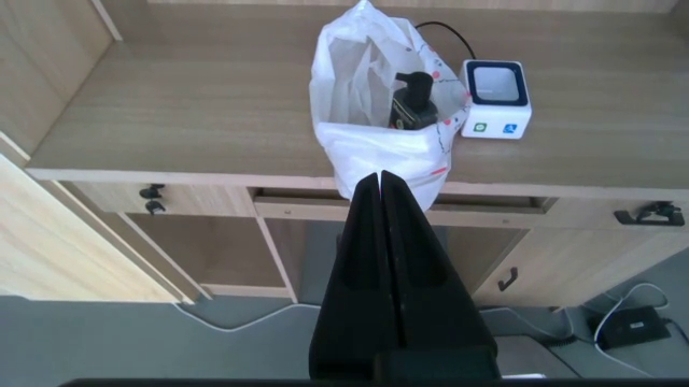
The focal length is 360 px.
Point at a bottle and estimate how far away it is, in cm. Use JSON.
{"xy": [415, 111], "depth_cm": 47.6}
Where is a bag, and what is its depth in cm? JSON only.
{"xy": [371, 47], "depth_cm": 66.0}
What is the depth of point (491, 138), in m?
0.585
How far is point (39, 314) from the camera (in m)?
1.178
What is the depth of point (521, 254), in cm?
76.5
